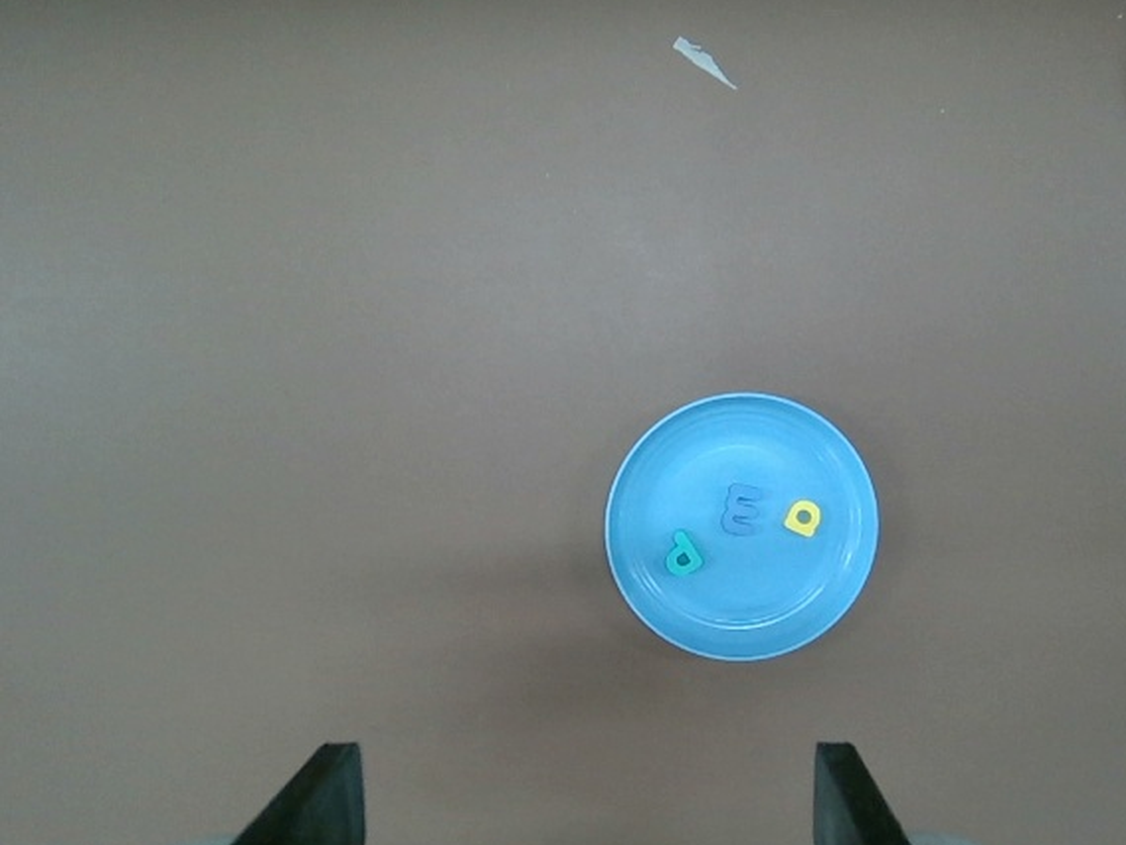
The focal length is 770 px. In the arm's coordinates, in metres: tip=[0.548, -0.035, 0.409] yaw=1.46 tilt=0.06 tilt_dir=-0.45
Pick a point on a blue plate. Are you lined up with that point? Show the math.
Blue plate: at (741, 505)
Going straight down, the gripper lands at: (636, 477)
Error right in the picture ~ 0.077 m
Error up in the picture ~ -0.024 m
Picture right, in the arm's axes = (cos(yaw), sin(yaw)) = (cos(1.46), sin(1.46)) = (0.111, 0.994)
Picture up, in the arm's axes = (-sin(yaw), cos(yaw)) = (-0.994, 0.111)
Move = error right * picture right + error up * picture up = 0.077 * (0.111, 0.994) + (-0.024) * (-0.994, 0.111) = (0.032, 0.074) m
Goal = tip + move = (0.548, -0.035) + (0.032, 0.074) = (0.580, 0.039) m
Length of the move = sqrt(0.032**2 + 0.074**2) = 0.081 m
Lined up (within 0.02 m)? 0.081 >= 0.02, so no
